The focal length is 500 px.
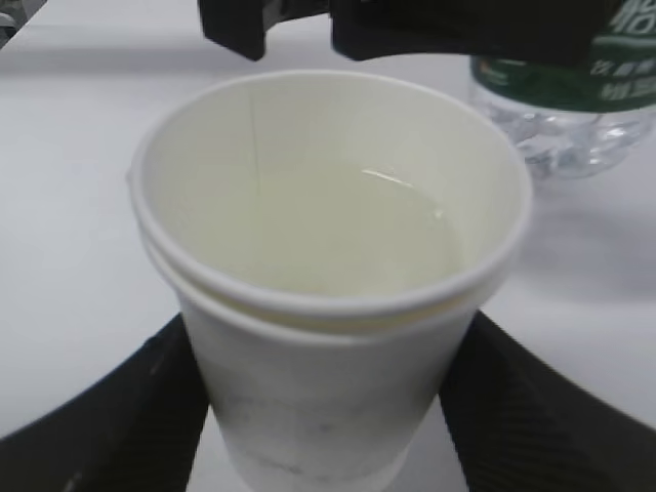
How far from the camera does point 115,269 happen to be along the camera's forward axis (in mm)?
256

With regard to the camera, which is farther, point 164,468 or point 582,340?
point 582,340

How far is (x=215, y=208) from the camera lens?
0.12 metres

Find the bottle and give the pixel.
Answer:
[575, 101]

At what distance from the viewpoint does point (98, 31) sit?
0.52 metres

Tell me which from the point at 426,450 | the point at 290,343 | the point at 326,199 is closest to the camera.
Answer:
the point at 290,343

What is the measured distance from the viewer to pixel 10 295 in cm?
24.4

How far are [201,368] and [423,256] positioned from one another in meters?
0.06

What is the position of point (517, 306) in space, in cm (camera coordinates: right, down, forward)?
(8.6, 3.7, 23.3)

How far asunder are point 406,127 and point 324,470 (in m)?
0.08

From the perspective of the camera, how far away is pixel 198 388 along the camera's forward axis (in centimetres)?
10.7

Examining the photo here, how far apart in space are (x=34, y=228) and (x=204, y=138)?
0.22m

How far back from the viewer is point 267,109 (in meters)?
0.12

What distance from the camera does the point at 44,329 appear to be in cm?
22.8

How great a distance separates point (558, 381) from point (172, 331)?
0.07 m

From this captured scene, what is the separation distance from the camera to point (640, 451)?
0.205 ft

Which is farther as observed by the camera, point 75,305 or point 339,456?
point 75,305

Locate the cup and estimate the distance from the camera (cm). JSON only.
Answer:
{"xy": [329, 277], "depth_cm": 14.3}

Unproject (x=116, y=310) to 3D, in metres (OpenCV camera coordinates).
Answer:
(-0.100, 0.038, 0.235)
